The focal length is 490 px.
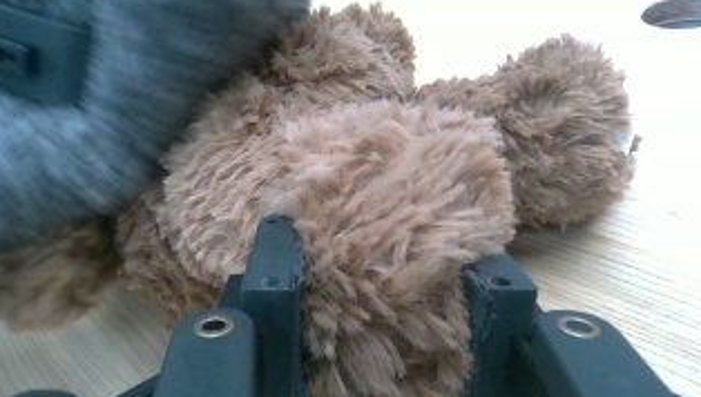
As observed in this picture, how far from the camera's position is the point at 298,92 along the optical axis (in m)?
0.13

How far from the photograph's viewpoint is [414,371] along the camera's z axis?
82 mm

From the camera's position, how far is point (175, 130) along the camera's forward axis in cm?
14.3

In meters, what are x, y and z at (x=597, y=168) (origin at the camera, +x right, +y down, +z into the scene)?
(0.082, -0.010, 0.166)

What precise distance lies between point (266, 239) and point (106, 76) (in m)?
0.09

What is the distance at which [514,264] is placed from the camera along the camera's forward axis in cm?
8.2

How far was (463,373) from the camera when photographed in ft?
0.26

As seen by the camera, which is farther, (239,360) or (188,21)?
(188,21)

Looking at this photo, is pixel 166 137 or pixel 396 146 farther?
pixel 166 137

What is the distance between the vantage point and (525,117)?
166mm

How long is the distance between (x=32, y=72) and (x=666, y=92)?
0.924ft

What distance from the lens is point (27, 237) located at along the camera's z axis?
5.98 inches

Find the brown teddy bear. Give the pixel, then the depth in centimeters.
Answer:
(389, 177), 8.8 centimeters

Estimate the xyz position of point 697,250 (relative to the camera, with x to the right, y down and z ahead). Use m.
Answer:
(0.126, 0.019, 0.182)

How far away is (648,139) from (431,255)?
20.2 centimetres

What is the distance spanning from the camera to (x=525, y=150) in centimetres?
16.7

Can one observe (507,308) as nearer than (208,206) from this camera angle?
Yes

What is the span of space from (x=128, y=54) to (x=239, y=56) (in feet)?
0.10
